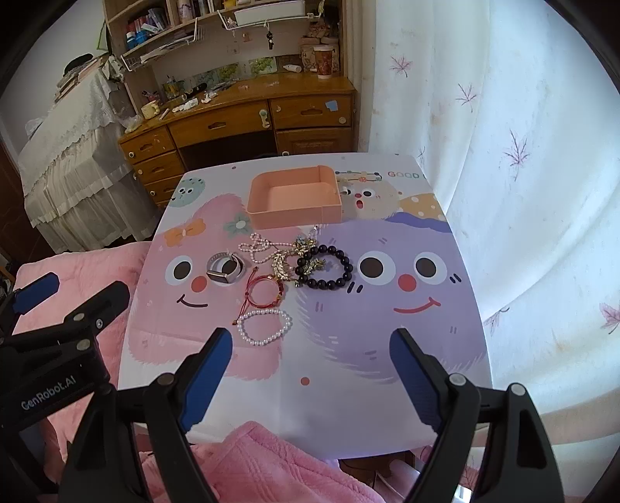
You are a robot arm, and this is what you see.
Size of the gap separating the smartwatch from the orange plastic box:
6.3 cm
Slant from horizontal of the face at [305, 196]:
1 degree
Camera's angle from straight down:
35 degrees
